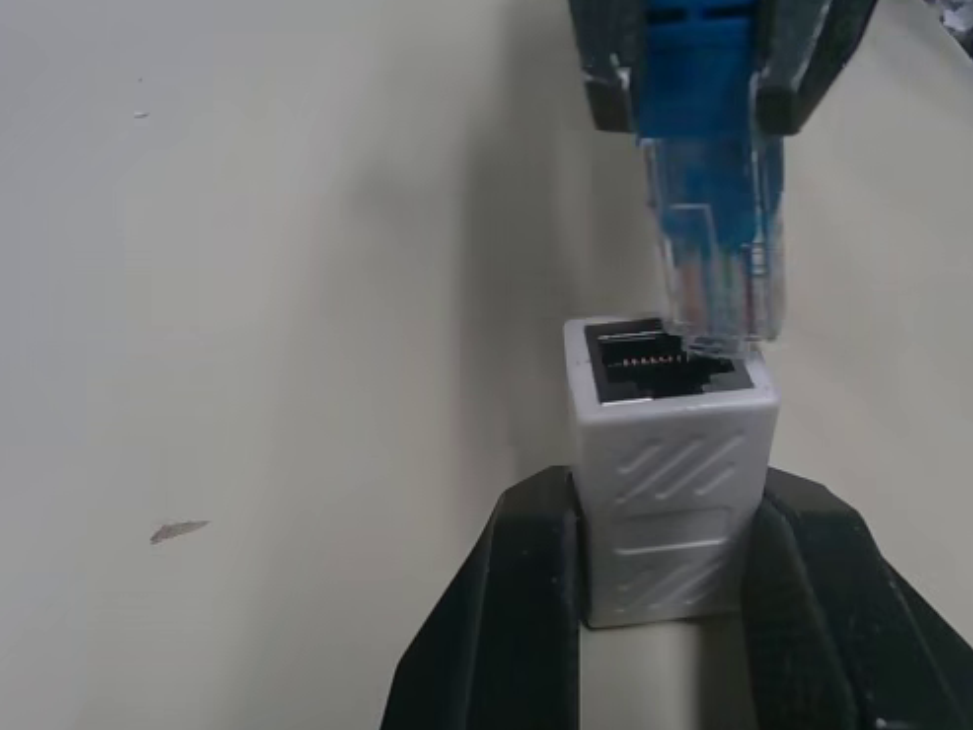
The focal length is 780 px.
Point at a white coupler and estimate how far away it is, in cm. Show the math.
Location: (673, 464)
Edges: (573, 473), (768, 463)
Size in pixels = sqrt((768 - 573)^2 + (473 - 463)^2) = 195 px
Real size ≈ 2.0 cm
Distance from the camera = focal length * real size / size in pixels = 780 * 2.0 / 195 = 8.0 cm
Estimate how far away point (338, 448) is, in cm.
11.6
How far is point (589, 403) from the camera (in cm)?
7.8
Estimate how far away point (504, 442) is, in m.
0.117
